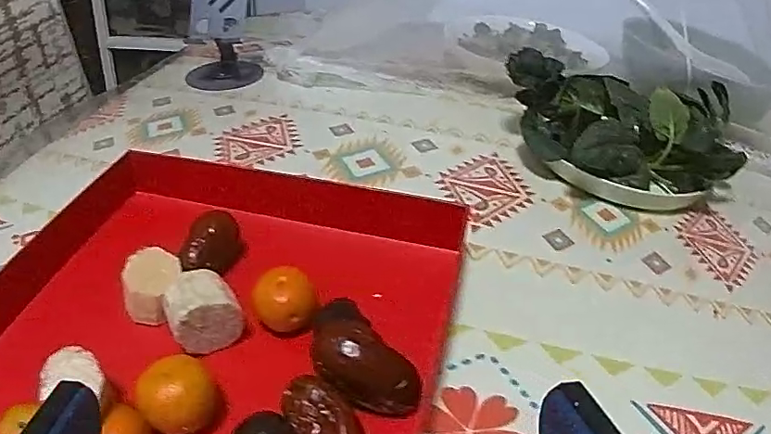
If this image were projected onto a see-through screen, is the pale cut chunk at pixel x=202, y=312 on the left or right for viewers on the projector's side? Left
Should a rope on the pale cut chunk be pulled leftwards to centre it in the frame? No
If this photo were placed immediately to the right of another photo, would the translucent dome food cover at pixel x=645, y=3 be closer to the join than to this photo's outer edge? No
